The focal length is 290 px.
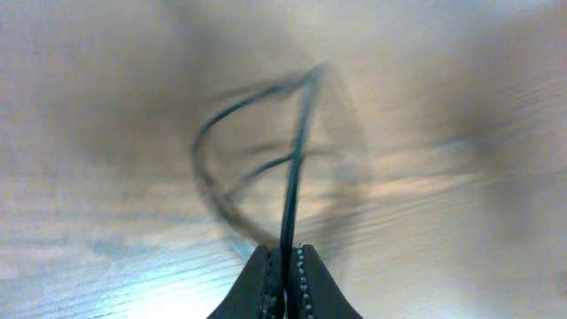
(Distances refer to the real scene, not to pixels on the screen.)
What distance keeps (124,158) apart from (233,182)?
0.076 meters

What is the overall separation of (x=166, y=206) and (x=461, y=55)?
380 mm

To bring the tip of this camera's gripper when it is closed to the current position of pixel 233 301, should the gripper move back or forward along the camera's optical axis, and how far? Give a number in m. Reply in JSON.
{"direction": "back", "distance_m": 0.035}

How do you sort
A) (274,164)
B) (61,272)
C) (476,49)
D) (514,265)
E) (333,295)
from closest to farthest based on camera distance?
1. (333,295)
2. (61,272)
3. (274,164)
4. (514,265)
5. (476,49)

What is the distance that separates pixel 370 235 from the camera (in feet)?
0.867

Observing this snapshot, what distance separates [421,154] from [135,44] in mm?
282

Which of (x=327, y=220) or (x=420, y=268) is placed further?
(x=420, y=268)

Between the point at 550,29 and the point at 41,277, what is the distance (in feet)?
2.296

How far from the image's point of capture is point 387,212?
0.907 ft

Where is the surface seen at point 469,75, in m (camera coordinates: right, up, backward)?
(0.232, 0.106, -0.359)

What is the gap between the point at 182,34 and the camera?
0.222m

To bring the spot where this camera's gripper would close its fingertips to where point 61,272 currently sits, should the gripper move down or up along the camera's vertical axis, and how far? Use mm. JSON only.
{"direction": "down", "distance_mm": 34}

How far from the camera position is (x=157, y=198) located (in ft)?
0.649

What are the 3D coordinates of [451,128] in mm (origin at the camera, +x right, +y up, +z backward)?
(191, 37, -331)

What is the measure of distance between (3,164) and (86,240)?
0.210ft

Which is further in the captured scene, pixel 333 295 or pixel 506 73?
pixel 506 73

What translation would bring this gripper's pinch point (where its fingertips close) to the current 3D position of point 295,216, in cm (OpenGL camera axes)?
(0.9, -1.3, -14.2)

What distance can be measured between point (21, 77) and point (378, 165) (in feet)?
0.920

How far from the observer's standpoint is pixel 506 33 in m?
0.407

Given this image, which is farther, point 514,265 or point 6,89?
point 514,265

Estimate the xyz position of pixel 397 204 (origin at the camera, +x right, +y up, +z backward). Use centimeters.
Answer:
(10.9, -4.3, -28.2)

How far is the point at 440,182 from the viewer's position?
0.311 meters

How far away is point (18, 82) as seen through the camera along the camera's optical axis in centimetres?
17.6

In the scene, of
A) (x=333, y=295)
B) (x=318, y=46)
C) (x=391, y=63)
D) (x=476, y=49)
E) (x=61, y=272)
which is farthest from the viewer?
(x=476, y=49)

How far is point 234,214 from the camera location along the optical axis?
0.217 metres

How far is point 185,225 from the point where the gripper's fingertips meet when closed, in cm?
12.9

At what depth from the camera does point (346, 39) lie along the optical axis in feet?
0.943
